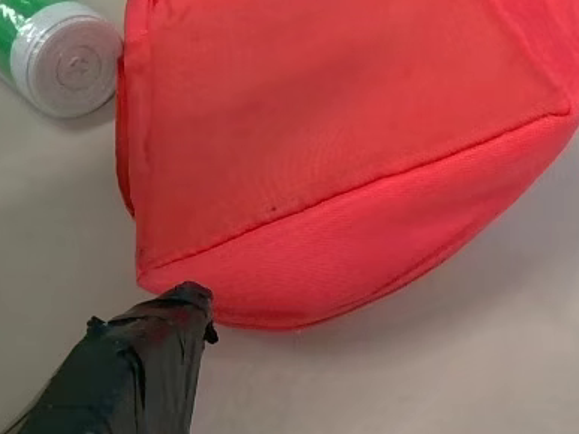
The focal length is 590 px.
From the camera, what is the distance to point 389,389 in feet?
0.739

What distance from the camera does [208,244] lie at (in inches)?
7.83

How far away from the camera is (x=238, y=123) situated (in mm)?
239

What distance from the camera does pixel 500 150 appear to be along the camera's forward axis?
202 mm

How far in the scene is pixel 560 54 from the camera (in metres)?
0.224

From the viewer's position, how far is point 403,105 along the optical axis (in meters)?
0.222

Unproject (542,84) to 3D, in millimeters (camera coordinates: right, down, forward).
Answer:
(94, -49, 215)

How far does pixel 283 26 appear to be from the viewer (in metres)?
0.275

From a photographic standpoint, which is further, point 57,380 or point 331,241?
point 331,241

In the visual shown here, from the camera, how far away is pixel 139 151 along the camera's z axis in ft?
0.815

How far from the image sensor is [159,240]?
0.686 ft

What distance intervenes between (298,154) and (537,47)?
0.105 meters

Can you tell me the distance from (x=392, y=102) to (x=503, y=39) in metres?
0.055

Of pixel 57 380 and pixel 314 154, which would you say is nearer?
pixel 57 380

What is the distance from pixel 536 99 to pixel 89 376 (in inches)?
7.56

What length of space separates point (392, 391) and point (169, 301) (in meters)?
0.153

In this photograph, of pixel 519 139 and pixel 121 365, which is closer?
pixel 121 365

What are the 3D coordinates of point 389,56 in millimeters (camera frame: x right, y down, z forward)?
(41, -65, 242)

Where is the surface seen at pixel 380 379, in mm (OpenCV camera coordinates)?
(36, 64, 228)

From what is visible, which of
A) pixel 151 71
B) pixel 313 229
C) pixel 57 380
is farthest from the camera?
pixel 151 71

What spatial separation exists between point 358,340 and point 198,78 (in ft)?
0.437

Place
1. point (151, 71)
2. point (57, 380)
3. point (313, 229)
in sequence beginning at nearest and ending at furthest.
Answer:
point (57, 380)
point (313, 229)
point (151, 71)

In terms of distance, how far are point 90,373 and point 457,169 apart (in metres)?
0.158
